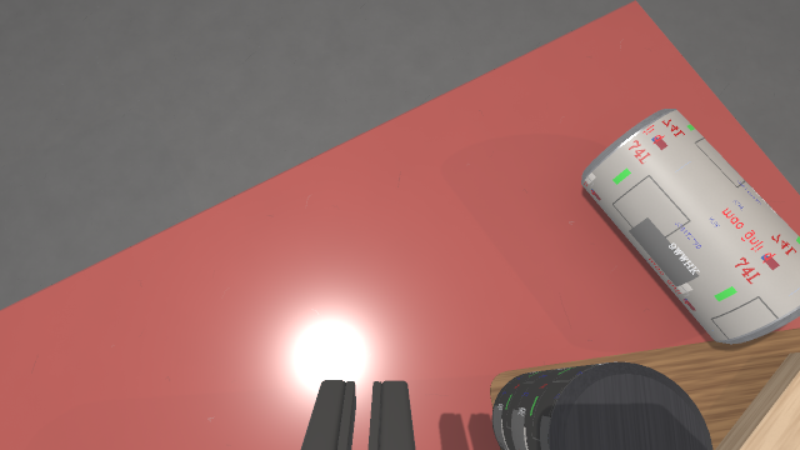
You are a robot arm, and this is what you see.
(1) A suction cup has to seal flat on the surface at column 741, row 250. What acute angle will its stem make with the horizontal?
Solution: ~70°
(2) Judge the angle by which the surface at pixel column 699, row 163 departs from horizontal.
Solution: ~7°
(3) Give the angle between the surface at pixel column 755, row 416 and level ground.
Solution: ~89°
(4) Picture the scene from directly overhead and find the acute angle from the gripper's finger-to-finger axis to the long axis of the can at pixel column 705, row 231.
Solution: ~56°
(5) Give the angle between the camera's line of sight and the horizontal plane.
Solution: ~72°
